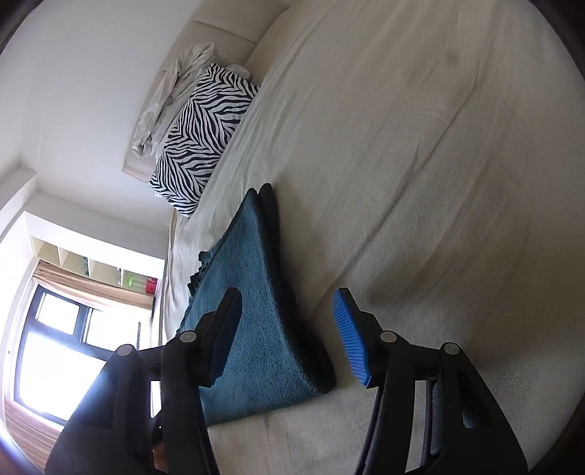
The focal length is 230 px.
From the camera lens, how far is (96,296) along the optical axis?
1834mm

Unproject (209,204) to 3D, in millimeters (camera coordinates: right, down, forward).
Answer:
(-222, -98, 611)

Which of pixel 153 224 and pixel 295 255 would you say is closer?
pixel 295 255

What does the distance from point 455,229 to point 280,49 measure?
2.581 ft

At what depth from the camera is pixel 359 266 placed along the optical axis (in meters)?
0.154

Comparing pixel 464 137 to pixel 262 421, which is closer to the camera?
pixel 464 137

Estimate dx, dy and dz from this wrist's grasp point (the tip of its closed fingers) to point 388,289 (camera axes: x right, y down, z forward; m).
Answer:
(0.062, -0.005, 0.001)

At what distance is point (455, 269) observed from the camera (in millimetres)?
98

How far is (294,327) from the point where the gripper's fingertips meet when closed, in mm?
60

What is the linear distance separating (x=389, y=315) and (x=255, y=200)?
0.735ft

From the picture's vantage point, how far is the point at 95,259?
1766 mm

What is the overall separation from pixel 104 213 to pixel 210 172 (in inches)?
79.13

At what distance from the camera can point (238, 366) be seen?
9.51 inches

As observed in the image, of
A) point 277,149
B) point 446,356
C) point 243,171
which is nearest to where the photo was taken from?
point 446,356

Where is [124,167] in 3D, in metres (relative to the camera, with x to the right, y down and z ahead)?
(-1.499, -0.652, 1.611)

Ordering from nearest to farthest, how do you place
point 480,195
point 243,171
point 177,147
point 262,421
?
1. point 480,195
2. point 262,421
3. point 243,171
4. point 177,147

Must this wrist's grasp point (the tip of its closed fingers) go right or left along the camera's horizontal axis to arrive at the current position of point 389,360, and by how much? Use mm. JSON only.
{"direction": "right", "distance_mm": 34}

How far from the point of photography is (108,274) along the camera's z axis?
6.675 ft

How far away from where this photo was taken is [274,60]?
57.0cm

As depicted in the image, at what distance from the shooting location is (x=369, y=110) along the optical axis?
0.180 metres

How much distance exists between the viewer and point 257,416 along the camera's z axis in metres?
0.208

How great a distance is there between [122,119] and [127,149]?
0.973ft

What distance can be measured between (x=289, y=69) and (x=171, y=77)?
2.170 feet

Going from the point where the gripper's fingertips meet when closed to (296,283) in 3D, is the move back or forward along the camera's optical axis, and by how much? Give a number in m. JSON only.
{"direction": "forward", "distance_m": 0.079}

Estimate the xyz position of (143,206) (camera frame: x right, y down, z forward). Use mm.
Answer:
(-1479, -328, 1971)

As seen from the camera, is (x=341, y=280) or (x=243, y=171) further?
(x=243, y=171)

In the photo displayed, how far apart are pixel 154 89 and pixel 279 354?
6.376 ft
